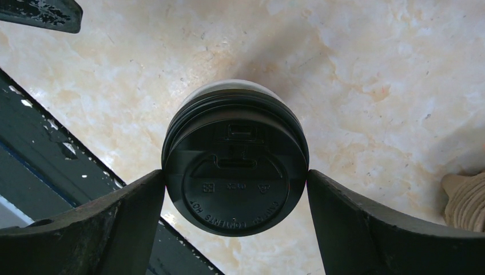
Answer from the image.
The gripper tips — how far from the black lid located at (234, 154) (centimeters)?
About 2.4 cm.
